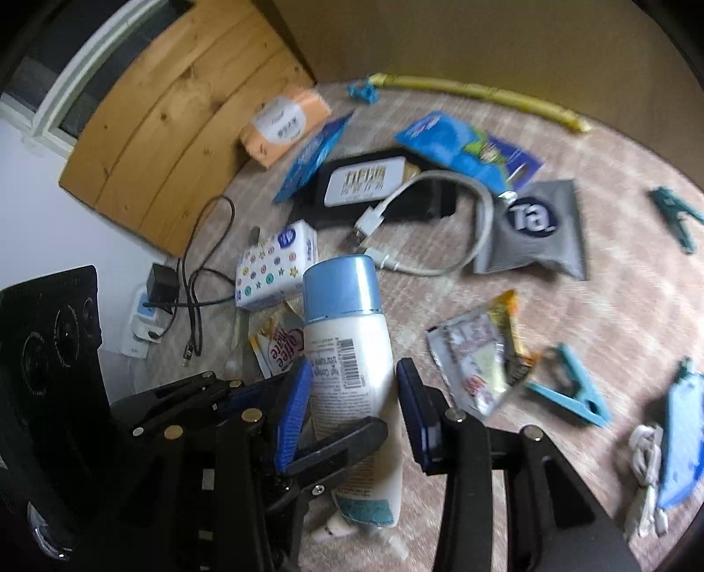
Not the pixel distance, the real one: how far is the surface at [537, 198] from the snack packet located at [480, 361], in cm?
approx. 11.2 centimeters
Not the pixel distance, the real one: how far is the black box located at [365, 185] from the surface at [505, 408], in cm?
approx. 18.1 centimeters
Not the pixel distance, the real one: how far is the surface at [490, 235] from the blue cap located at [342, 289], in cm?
approx. 9.9 centimeters
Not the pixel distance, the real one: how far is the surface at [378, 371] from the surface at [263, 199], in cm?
approx. 25.0 centimeters
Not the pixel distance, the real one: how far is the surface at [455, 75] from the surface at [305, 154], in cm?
approx. 18.6 centimeters
